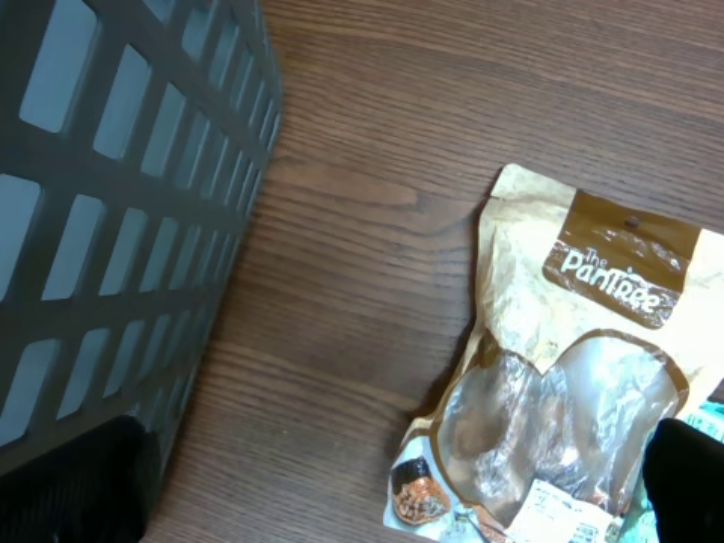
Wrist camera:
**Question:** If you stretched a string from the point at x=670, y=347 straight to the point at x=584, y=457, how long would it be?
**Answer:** 3 inches

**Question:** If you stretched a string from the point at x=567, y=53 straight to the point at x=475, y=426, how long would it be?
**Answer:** 9 inches

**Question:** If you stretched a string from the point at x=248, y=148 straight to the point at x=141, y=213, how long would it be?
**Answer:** 4 inches

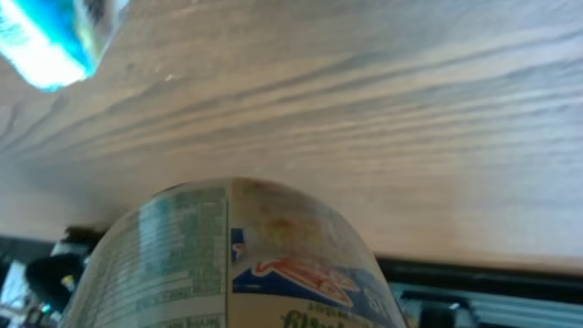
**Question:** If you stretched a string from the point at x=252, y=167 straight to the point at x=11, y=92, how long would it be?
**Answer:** 6 inches

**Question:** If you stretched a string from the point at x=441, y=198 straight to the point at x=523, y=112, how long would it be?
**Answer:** 3 inches

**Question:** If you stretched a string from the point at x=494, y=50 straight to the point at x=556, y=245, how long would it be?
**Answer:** 6 inches

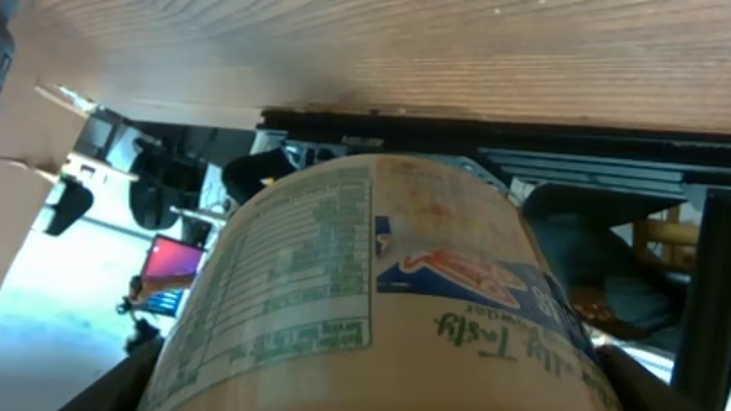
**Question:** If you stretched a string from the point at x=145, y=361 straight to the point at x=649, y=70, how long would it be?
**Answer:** 10 inches

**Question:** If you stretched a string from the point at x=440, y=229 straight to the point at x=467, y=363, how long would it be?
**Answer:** 1 inch

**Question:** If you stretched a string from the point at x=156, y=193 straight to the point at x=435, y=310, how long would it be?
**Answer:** 192 inches

